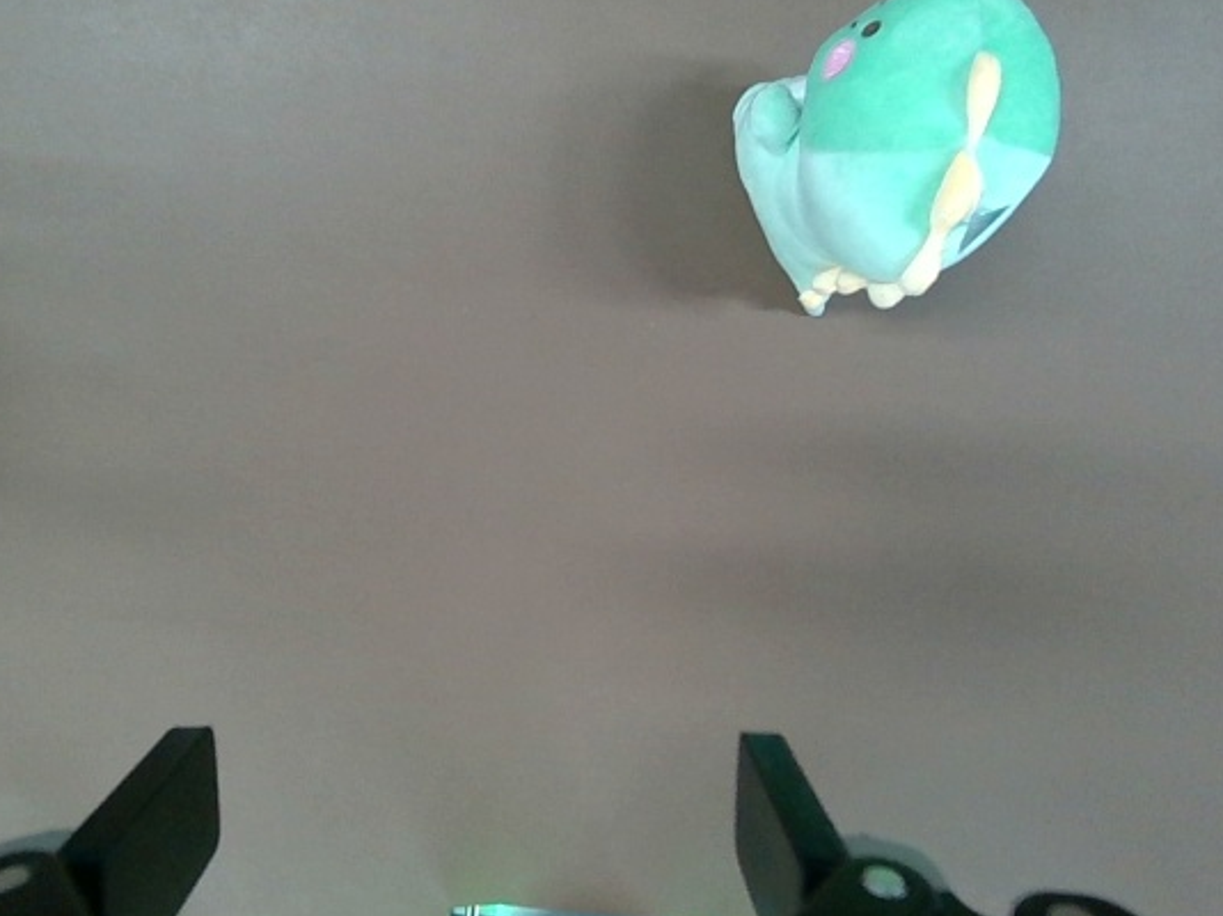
Q: What's the camera depth reading for the plush toy? Use cm.
A: 36.1
Q: What's the span of the plush toy along its longest direction? Use cm.
A: 16.7
Q: How much is the width of the plush toy? Use cm.
A: 10.9
